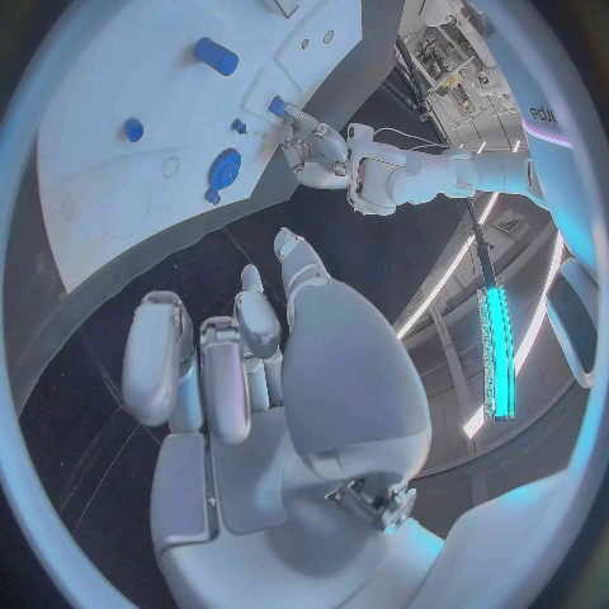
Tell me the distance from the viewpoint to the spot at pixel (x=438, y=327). 1.934 m, roughly.
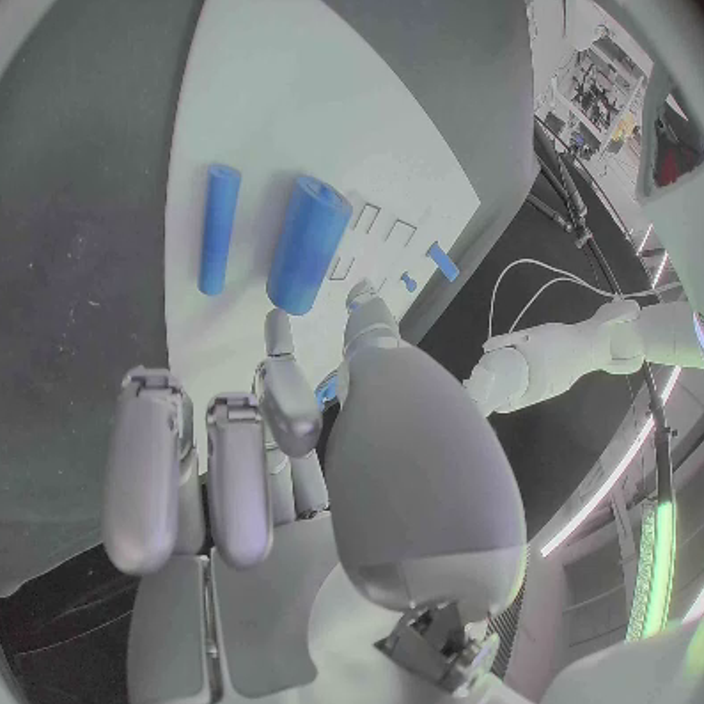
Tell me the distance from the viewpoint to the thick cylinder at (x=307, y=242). 0.112 m, roughly.
